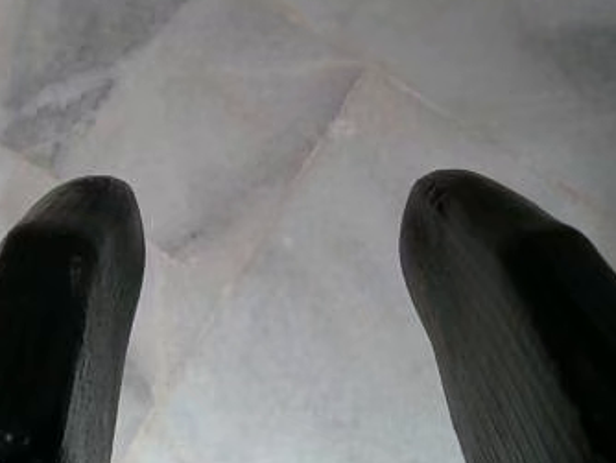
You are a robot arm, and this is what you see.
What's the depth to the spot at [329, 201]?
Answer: Along the camera's viewing axis, the spot at [329, 201] is 69.3 centimeters out.
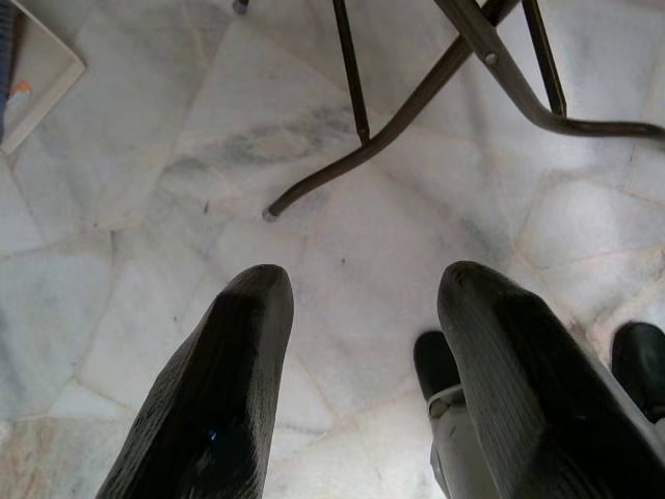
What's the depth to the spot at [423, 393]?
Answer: Along the camera's viewing axis, the spot at [423, 393] is 62.0 centimeters out.
